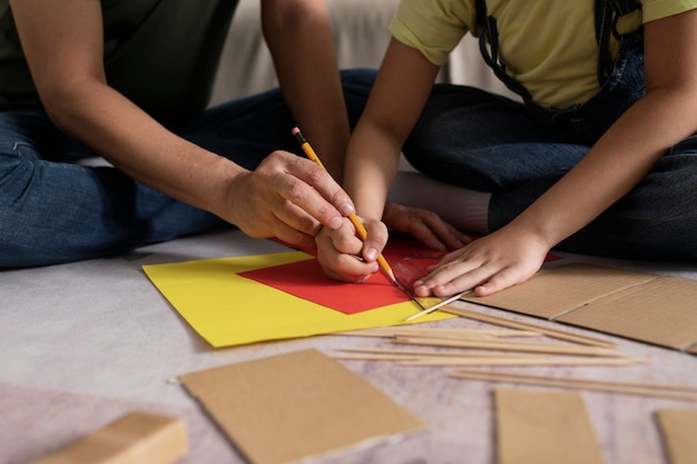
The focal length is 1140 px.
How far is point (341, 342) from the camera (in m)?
0.933
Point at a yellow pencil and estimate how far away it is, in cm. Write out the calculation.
Position in the image: (352, 215)
Edge pixels: (294, 128), (398, 286)
Span in pixels = √((398 - 294)² + (286 - 128)²) = 189 px
Actual span ≈ 17.3 cm
Depth = focal length × actual span / span in pixels = 1140 × 17.3 / 189 = 104.3 cm
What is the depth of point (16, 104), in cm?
142.8
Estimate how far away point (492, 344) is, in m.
0.910
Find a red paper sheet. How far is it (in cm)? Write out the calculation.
Position in the image: (351, 293)
Edge pixels: (242, 275), (442, 255)
Span in pixels = √((442 - 242)² + (275 - 255)²) = 201 px
Actual span ≈ 19.1 cm
Depth = focal length × actual span / span in pixels = 1140 × 19.1 / 201 = 108.3 cm
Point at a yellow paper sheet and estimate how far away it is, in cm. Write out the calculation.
Position in the image: (256, 303)
Edge pixels: (145, 272), (452, 316)
Span in pixels = √((452 - 145)² + (316 - 272)²) = 310 px
Actual span ≈ 27.4 cm
Depth = focal length × actual span / span in pixels = 1140 × 27.4 / 310 = 100.8 cm
